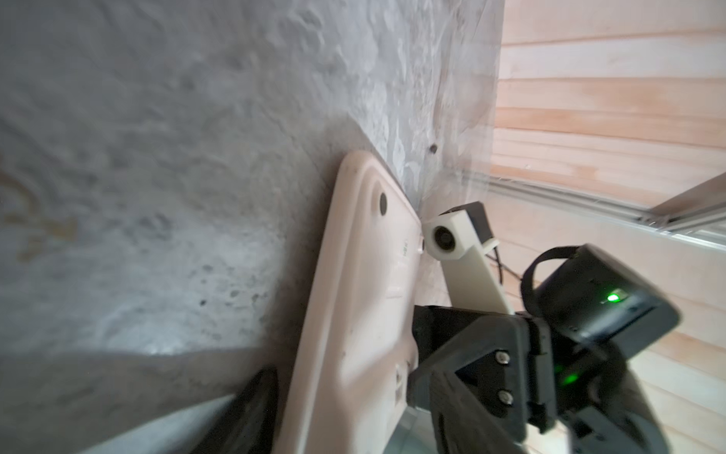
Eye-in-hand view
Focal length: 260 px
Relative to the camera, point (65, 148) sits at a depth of 1.4 inches.
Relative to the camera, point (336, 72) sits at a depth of 3.2 inches.
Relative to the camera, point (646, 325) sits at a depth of 6.7 inches.
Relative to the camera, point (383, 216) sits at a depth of 4.3 inches.
